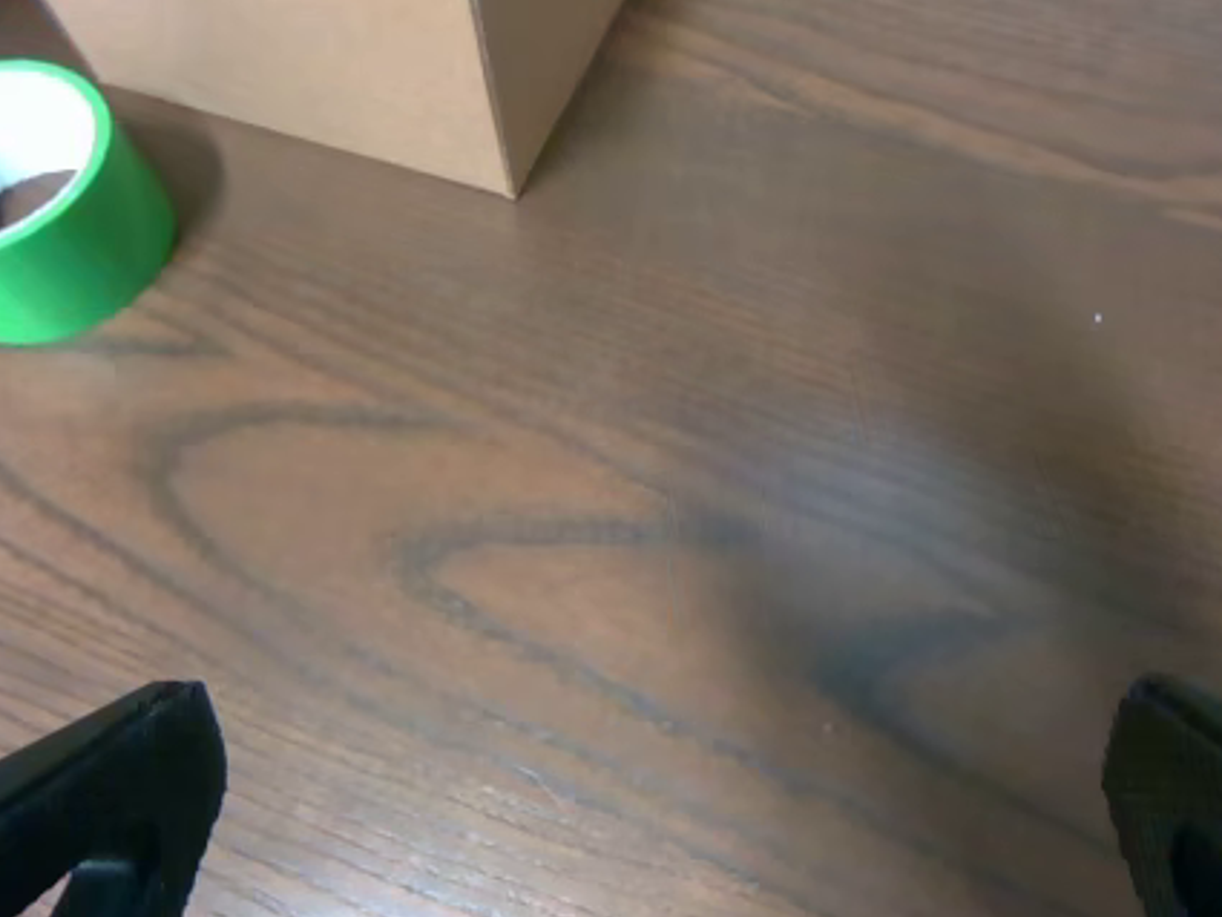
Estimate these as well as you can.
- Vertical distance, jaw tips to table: 0.184 metres
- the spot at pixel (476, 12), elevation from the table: 0.089 metres
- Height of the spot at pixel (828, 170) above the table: 0.000 metres
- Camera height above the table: 0.285 metres
